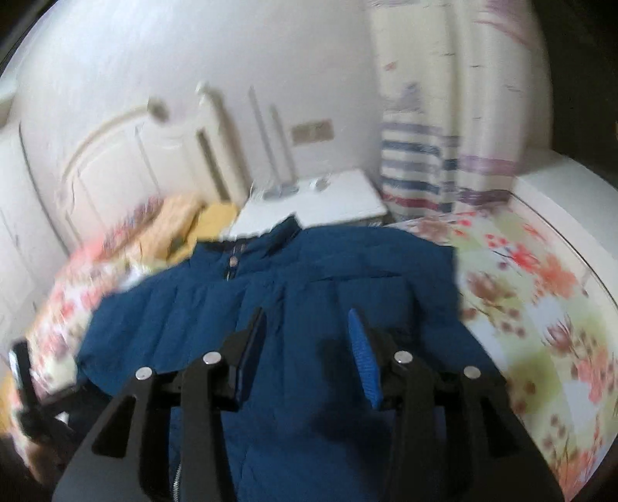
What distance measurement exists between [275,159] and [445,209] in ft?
2.422

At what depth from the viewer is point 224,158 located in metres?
0.942

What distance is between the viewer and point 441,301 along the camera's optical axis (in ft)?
0.613

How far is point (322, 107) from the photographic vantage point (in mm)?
858

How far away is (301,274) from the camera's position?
10.87 inches

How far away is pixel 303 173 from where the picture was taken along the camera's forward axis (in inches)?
40.84

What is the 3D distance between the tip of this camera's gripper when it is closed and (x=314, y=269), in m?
0.151

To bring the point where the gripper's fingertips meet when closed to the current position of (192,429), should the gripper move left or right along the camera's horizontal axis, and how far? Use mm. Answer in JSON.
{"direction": "left", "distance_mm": 31}

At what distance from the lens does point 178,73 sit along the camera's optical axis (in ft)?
2.368

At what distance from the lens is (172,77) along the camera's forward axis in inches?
28.70

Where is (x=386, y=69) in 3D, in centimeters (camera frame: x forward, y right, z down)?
(53.7, 24.2, -56.5)

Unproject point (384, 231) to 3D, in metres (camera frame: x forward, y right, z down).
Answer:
(0.315, 0.105, -0.032)

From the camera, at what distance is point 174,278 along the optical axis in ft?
1.142

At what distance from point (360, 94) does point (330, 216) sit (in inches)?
22.35

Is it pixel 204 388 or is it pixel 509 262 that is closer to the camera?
pixel 204 388

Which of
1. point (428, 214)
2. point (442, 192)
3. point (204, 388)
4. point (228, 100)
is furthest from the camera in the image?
point (228, 100)

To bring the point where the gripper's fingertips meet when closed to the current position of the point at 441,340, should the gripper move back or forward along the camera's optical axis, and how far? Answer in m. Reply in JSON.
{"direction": "forward", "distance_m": 0.035}

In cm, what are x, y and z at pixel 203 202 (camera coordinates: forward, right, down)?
(106.8, -50.5, -25.2)

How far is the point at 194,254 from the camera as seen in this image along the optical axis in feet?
1.292

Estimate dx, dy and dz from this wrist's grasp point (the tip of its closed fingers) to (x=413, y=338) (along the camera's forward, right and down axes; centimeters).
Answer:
(4.7, 8.7, 3.3)

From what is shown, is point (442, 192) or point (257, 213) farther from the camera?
point (257, 213)

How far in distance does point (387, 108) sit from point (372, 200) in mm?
315

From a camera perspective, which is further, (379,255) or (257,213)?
(257,213)

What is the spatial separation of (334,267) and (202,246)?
0.842 feet

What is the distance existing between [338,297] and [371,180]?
91.0cm

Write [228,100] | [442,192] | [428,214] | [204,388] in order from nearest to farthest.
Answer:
1. [204,388]
2. [442,192]
3. [428,214]
4. [228,100]

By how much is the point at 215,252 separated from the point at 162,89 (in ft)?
3.278
